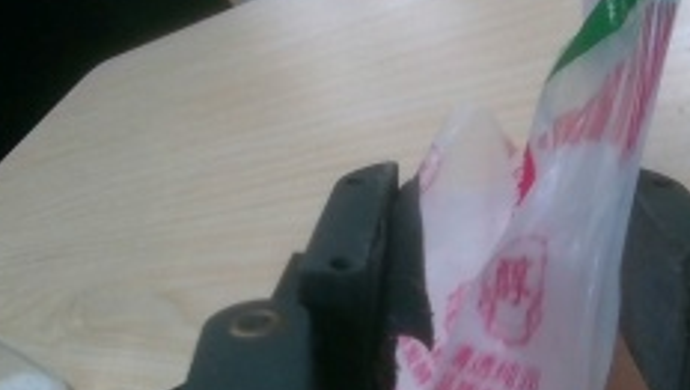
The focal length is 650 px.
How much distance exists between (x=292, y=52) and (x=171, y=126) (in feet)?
0.35

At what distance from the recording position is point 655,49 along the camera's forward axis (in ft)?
0.27

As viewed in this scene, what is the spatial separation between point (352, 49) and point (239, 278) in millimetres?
173

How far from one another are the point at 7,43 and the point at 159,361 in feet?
3.89

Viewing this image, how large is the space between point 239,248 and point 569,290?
25.7 centimetres

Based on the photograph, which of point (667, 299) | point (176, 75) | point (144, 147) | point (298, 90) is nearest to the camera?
point (667, 299)

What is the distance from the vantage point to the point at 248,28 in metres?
0.55

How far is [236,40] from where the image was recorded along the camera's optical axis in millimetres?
549

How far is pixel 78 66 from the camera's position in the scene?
135.5cm

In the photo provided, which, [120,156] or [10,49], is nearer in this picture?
[120,156]

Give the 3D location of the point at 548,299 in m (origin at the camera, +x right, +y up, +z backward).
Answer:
(0.026, -0.013, -0.080)

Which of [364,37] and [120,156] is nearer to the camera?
[364,37]

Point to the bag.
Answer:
(617, 7)

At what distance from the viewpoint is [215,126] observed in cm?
44.3

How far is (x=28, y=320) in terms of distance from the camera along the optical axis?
0.40 metres

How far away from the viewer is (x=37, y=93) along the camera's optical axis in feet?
4.37

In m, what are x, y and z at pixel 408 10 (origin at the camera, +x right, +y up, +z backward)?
(0.041, 0.117, -0.403)

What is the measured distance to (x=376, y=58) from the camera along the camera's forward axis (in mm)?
384
